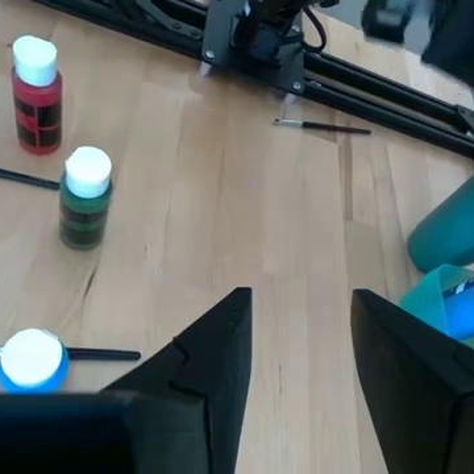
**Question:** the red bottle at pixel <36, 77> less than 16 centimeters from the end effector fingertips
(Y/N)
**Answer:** N

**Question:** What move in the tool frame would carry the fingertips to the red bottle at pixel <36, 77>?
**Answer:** 17.1 centimeters to the left / 5.4 centimeters up / 21.8 centimeters forward

